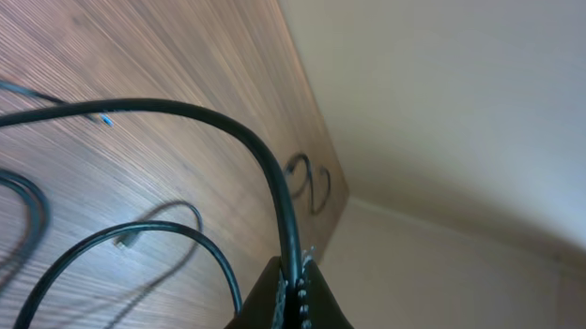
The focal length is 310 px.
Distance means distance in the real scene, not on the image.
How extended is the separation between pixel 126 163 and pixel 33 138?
0.099 meters

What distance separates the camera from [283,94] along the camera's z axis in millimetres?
625

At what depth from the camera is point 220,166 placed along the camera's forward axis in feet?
1.705

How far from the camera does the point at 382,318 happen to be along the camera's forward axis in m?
0.902

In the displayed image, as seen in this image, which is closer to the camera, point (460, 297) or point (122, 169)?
point (122, 169)

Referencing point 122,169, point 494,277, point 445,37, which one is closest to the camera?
point 122,169

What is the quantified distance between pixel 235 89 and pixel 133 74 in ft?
0.575

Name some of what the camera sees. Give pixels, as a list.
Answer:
- thin black cable [228,122]

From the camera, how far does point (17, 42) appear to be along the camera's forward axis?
0.872ft

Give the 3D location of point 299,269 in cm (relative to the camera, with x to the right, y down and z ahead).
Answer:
(0.2, 2.8, 8.1)

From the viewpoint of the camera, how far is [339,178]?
101.1 cm

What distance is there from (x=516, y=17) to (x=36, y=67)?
553 mm

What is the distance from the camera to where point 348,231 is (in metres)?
1.081

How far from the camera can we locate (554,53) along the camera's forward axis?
1.346 feet

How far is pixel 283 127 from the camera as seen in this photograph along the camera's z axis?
655 mm

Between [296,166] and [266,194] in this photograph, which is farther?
[296,166]

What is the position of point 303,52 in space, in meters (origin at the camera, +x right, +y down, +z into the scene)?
(0.022, -0.233, 0.629)

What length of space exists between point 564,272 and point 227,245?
907mm
